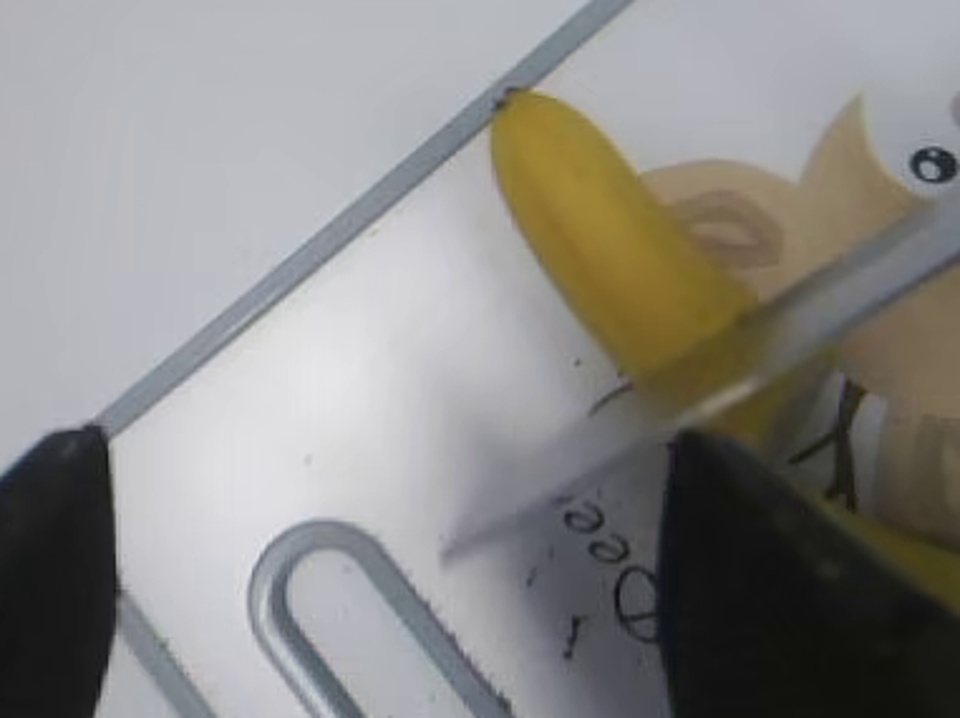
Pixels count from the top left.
How far is the blade @ 860,293 from where the fingertips are?
[1] 40.7 centimetres
[2] 21.2 centimetres
2

